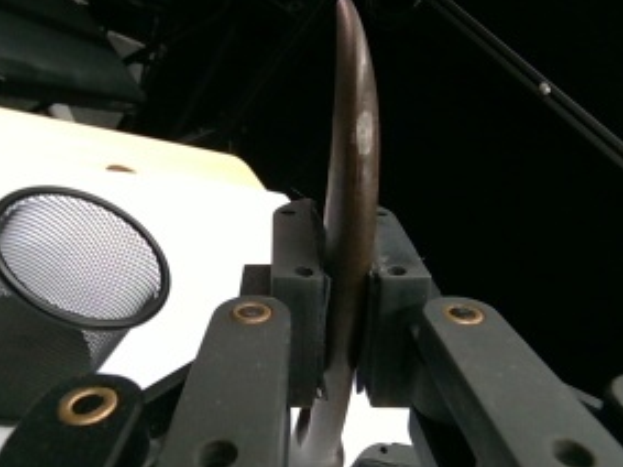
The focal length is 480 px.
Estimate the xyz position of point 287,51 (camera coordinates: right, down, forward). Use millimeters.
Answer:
(-69, -521, 1378)

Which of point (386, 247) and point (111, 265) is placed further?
point (111, 265)

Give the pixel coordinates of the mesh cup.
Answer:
(56, 287)

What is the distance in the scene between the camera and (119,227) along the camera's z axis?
26.8 centimetres

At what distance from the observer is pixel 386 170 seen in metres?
1.305

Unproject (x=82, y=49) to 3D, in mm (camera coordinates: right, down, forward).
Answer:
(-510, -410, 1054)

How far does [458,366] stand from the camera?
0.064 m

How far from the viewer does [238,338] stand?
0.070 m

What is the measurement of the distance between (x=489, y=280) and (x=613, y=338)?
273 mm

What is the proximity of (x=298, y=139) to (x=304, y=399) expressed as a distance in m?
1.413

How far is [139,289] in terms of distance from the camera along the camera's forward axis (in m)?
0.261

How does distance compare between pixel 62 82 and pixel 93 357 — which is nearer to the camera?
pixel 93 357

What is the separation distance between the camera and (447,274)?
1.210m

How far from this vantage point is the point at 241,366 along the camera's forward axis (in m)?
0.064

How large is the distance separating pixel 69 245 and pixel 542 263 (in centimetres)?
105.4

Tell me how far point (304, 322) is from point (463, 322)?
27 mm

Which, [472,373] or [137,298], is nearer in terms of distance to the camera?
[472,373]

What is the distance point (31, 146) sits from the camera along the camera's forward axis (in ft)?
1.424
